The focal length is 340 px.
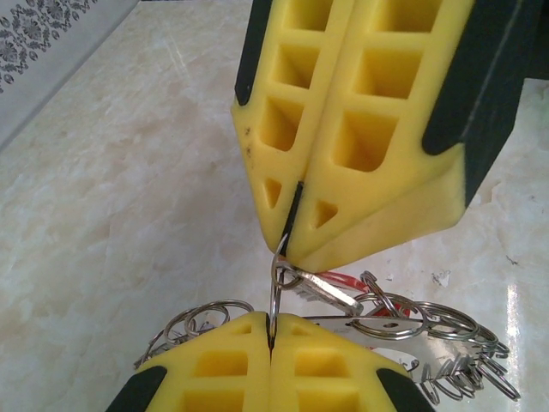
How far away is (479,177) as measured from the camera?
0.238 feet

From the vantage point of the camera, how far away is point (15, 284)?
1.189ft

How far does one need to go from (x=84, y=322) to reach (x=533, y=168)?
1.510ft

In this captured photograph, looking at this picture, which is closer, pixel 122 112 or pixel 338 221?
pixel 338 221

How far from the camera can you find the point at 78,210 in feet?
1.33

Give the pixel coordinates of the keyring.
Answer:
(443, 334)

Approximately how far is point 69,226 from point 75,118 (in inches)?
8.10

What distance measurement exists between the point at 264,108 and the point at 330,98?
0.056 feet

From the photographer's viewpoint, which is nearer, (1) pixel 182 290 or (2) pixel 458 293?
(2) pixel 458 293

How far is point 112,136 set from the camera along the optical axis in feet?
1.54

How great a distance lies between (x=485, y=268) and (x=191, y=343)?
0.29 metres

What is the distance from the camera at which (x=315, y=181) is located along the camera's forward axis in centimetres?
6.6

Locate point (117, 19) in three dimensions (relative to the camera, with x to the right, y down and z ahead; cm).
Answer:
(-30.6, -38.4, 67.7)

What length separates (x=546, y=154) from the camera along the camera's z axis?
329mm

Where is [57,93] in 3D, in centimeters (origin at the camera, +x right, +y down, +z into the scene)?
(-35.2, -19.3, 55.7)

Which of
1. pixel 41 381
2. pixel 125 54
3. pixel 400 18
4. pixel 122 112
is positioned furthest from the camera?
pixel 125 54

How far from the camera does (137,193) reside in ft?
1.32

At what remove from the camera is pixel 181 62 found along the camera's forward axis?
21.21 inches
